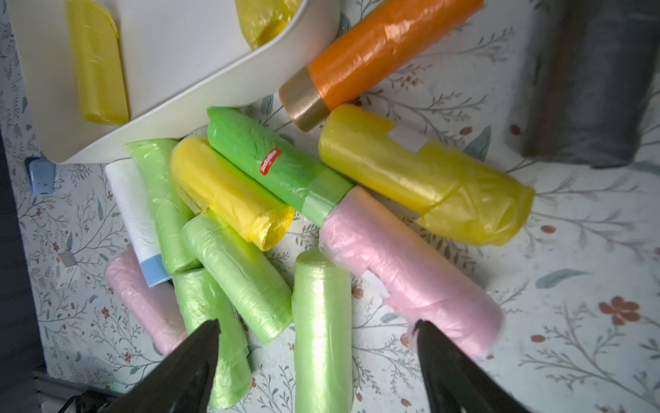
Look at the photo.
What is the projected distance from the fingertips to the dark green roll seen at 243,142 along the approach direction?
Estimated 0.144 m.
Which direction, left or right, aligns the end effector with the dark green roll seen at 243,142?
That's left.
